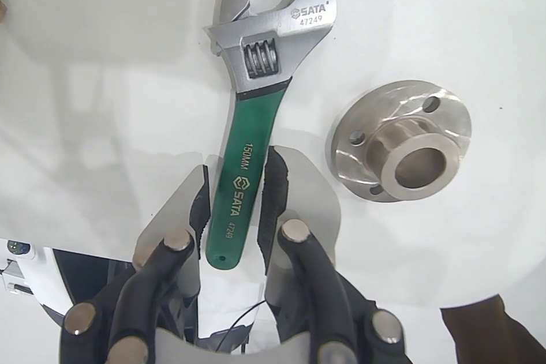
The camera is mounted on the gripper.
(1) Width of the round metal flange seen at (401, 142) please. In centimeters, please.
Solution: 5.7 cm
(2) Give an estimate of the distance between the green-handled adjustable wrench seen at (263, 49) and the round metal flange seen at (401, 142). In centimeters, please.
Solution: 6.2 cm
